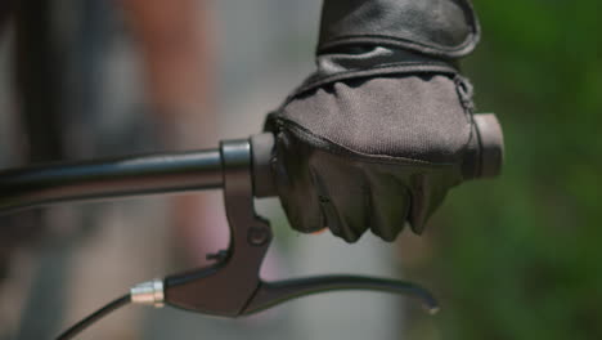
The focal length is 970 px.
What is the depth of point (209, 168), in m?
0.507
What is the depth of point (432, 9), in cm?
50.5
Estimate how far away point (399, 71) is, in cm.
48.9
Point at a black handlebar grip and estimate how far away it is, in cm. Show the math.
Position in the image: (263, 165)
Edges: (261, 134), (264, 196)
Apparent size = sqrt((264 - 261)^2 + (196 - 134)^2) = 62 px
True size: about 3.2 cm
Depth = focal length * true size / apparent size = 970 * 3.2 / 62 = 50.1 cm
